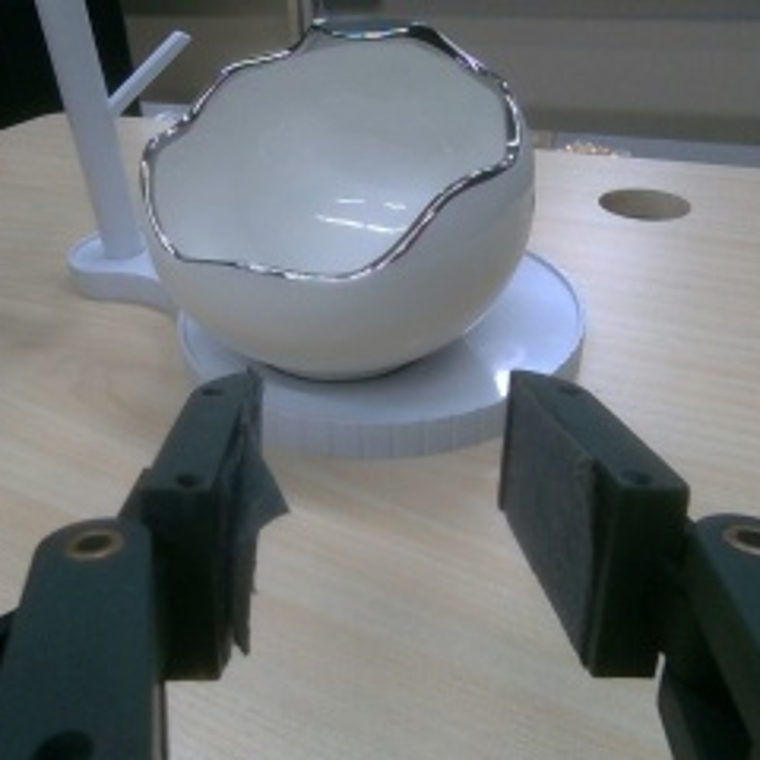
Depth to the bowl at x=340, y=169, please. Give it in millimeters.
282 millimeters

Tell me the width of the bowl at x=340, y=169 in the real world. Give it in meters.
0.121 meters

